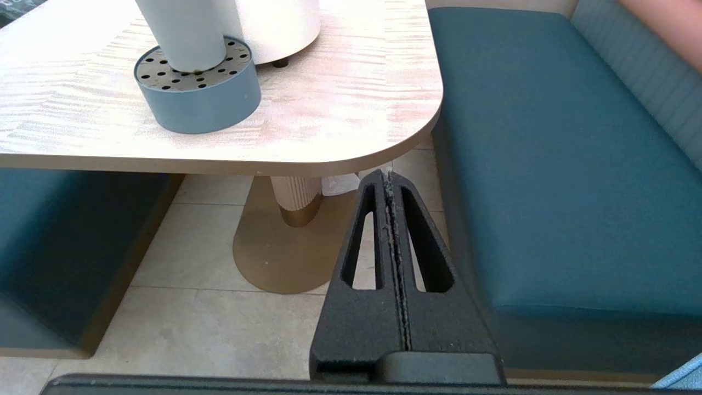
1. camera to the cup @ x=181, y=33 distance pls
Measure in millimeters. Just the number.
329
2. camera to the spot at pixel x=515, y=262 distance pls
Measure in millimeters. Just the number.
600
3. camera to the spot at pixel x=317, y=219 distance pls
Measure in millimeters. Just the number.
1205
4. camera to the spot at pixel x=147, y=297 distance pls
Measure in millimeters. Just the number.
1024
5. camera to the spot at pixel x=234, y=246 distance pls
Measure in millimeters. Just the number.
1138
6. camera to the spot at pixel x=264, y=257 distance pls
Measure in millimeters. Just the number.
1113
